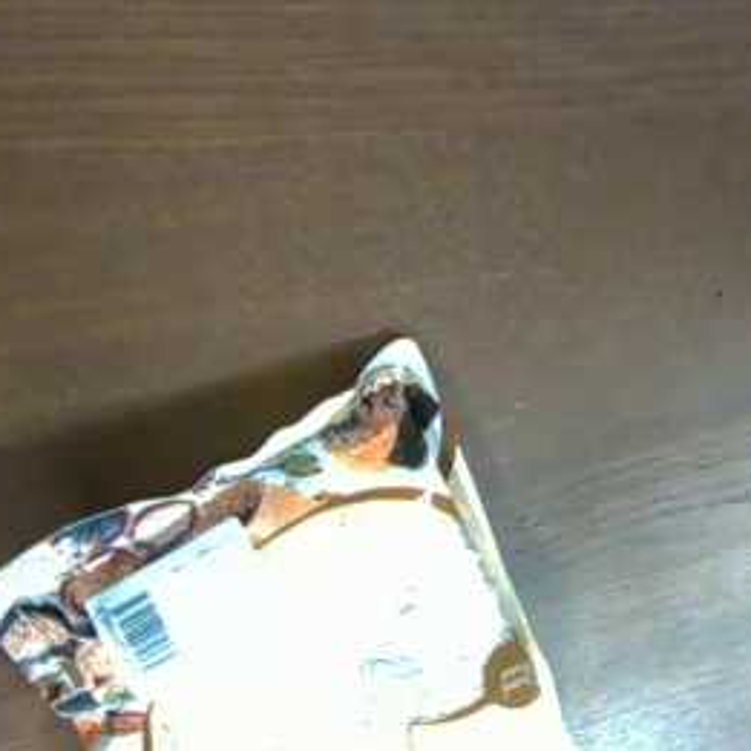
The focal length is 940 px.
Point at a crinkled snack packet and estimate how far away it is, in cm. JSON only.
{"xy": [266, 631], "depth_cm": 28.9}
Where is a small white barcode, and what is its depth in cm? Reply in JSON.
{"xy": [139, 625], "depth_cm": 27.2}
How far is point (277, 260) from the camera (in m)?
0.31
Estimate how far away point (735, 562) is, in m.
0.38
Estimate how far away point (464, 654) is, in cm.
31.4
